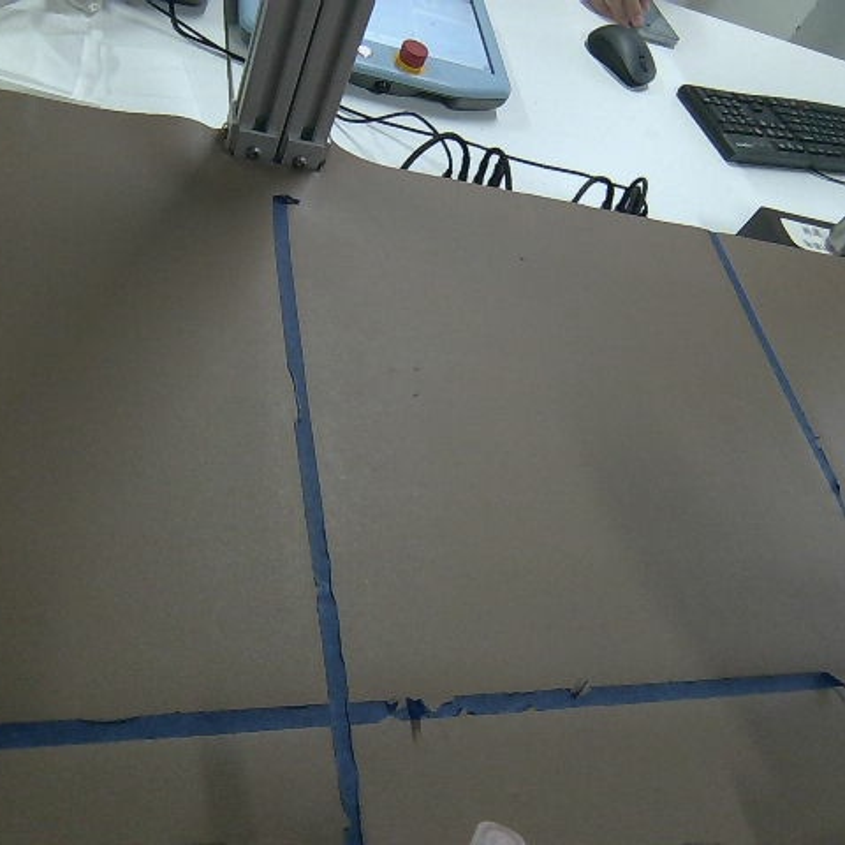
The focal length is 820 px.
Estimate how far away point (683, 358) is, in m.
0.61
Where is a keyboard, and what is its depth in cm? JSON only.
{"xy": [791, 127], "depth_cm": 113.0}
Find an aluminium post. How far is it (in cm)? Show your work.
Pixel: (296, 80)
Opposite edges: (244, 61), (343, 89)
Size in the image = sqrt((343 - 244)^2 + (89 - 61)^2) = 103 px
Real size ≈ 6.4 cm
Distance from the camera = focal length * real size / size in the image = 820 * 6.4 / 103 = 51.0 cm
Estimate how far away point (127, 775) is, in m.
0.33
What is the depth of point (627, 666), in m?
0.44
